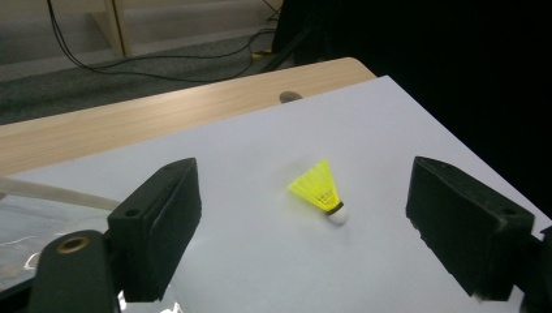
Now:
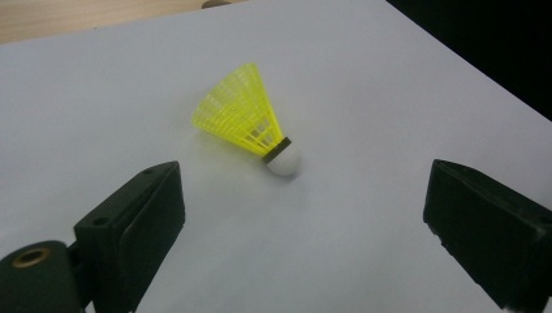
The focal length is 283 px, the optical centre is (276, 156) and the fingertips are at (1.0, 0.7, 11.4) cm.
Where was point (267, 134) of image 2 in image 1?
[331, 199]
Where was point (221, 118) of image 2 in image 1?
[307, 189]
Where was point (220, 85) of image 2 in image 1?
[309, 171]
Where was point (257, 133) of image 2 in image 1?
[324, 198]
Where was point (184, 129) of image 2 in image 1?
[279, 190]
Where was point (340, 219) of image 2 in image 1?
[370, 253]
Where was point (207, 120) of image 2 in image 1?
[299, 189]
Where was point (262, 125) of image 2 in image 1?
[328, 194]
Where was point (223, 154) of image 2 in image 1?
[301, 207]
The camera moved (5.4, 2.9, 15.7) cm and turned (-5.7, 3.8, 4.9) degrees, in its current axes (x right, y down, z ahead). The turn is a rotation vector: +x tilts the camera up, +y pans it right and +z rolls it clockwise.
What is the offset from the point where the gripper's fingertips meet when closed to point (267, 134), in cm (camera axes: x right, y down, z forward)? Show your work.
In image 1: (331, 199)
Lens distortion: small
Without the rotation = (331, 199) rotated by (5.7, -3.8, -4.9) degrees = (314, 166)
Disparity in x = 314 - 267 = 47 px
Pixels from centre = 314 - 276 = 38 px
Depth = (focal length * move right - pixels from centre * move ahead) / disparity = (283 * 5.4 - 38 * 15.7) / 47 = (1528.2 - 596.6) / 47 = 931.6 / 47 = 19.8 cm
Right of the camera = (x - centre x) * depth / focal length = (267 - 276) * 19.8 / 283 = -0.6 cm
Down from the camera = (y - centre y) * depth / focal length = (134 - 156) * 19.8 / 283 = -1.5 cm
From the fingertips = (right, down, depth) - fingertips = (-0.6, -1.5, 19.8) - (1.0, 0.7, 11.4) = (-1.6, -2.2, 8.4) cm
If I closed now, would that point be between the fingertips? no
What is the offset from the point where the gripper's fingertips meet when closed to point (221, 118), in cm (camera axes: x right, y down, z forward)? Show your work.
In image 1: (307, 189)
Lens distortion: small
Without the rotation = (307, 189) rotated by (5.7, -3.8, -4.9) degrees = (289, 159)
Disparity in x = 289 - 221 = 68 px
Pixels from centre = 289 - 276 = 13 px
Depth = (focal length * move right - pixels from centre * move ahead) / disparity = (283 * 5.4 - 13 * 15.7) / 68 = (1528.2 - 204.1) / 68 = 1324.1 / 68 = 19.5 cm
Right of the camera = (x - centre x) * depth / focal length = (221 - 276) * 19.5 / 283 = -3.8 cm
Down from the camera = (y - centre y) * depth / focal length = (118 - 156) * 19.5 / 283 = -2.6 cm
From the fingertips = (right, down, depth) - fingertips = (-3.8, -2.6, 19.5) - (1.0, 0.7, 11.4) = (-4.8, -3.3, 8.1) cm
If I closed now, would that point be between the fingertips? no
